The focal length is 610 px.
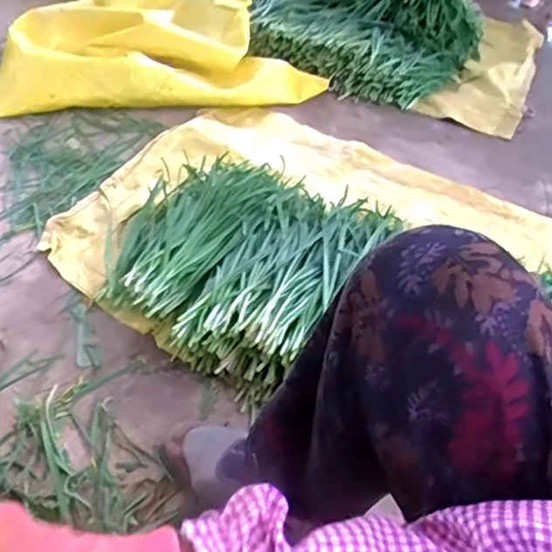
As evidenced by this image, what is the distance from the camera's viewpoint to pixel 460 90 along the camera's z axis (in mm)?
1324

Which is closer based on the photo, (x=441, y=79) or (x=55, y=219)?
(x=55, y=219)

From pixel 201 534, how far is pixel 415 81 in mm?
1146

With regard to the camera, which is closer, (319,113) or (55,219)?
(55,219)

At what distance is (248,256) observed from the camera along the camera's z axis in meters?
0.867

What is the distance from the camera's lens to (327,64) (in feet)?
4.143

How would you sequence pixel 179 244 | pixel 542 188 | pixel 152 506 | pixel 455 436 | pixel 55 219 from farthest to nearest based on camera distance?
pixel 542 188, pixel 55 219, pixel 179 244, pixel 152 506, pixel 455 436

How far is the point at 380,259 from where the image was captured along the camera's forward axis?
13.92 inches

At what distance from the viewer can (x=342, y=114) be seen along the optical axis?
1238mm

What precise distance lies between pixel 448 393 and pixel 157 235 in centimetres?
63.3

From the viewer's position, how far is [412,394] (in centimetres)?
33.9

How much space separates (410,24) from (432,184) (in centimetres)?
41.7

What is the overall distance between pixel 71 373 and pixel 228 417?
0.704 ft

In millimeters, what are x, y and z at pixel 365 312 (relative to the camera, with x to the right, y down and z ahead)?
(52, 21, 353)

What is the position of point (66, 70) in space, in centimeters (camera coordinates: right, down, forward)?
(-38.2, -37.4, 111.1)

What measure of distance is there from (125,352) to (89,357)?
0.155 feet

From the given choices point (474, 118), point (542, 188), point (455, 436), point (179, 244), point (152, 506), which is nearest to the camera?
point (455, 436)

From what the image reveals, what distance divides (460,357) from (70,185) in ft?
2.845

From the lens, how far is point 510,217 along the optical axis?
3.600ft

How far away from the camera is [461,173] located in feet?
3.851

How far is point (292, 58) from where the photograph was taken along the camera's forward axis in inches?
50.88

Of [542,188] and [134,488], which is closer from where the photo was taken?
[134,488]

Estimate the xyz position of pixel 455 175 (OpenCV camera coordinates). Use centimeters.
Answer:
(34.7, -19.4, 118.2)
